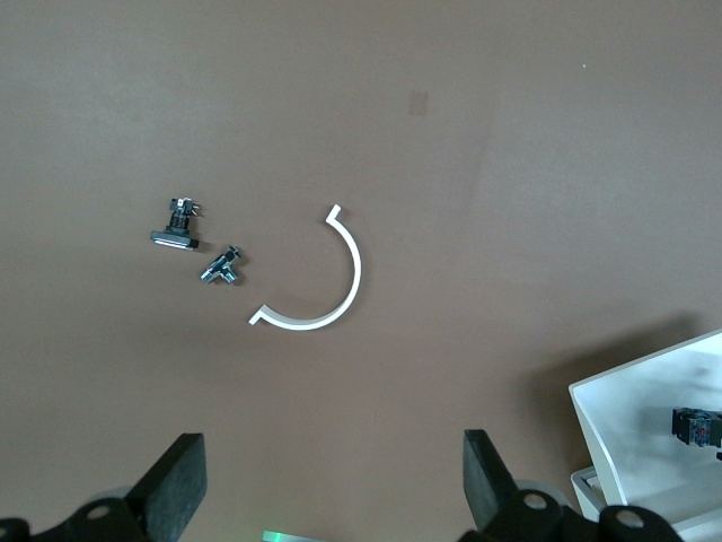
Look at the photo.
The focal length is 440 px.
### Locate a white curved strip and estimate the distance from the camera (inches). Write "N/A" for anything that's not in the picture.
(343, 306), 23.1 in

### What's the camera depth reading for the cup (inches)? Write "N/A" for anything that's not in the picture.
N/A

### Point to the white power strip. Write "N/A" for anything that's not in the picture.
N/A

